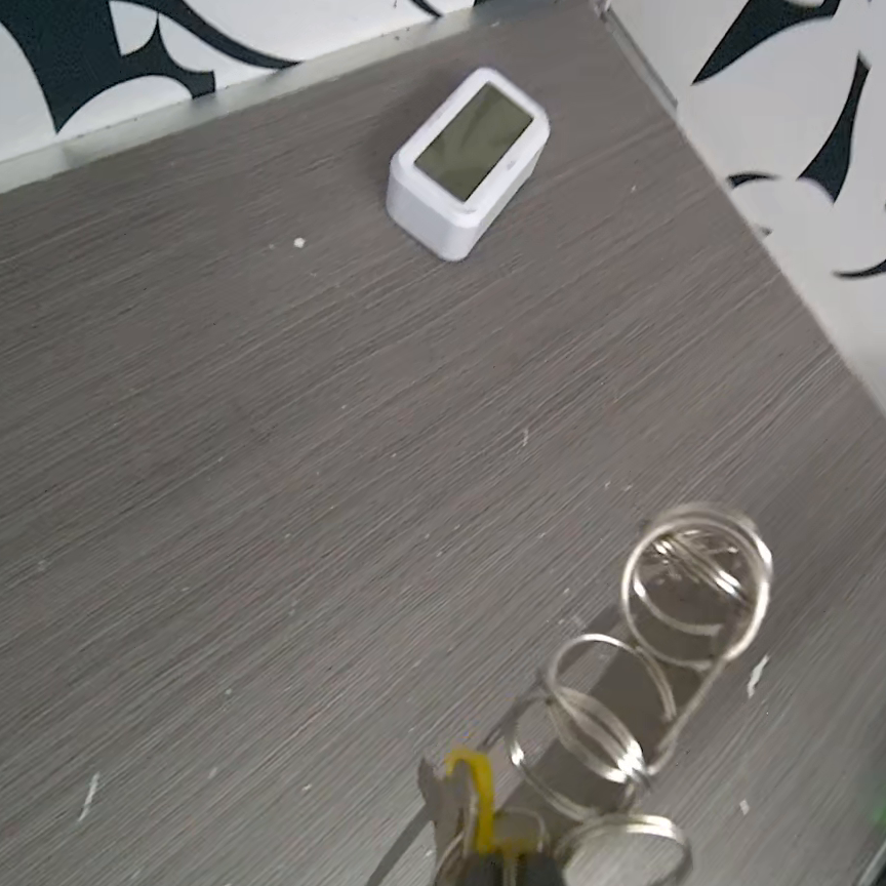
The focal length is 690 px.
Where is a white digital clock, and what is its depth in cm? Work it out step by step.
Location: (461, 167)
Edges: (409, 233), (519, 90)
Size in the image = √((519 − 409)² + (233 − 90)²) = 180 px
Real size ≈ 14.3 cm
Distance = focal length × real size / size in the image = 690 × 14.3 / 180 = 54.8 cm
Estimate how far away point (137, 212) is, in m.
0.469
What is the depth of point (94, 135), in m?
0.490
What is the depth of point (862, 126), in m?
0.610
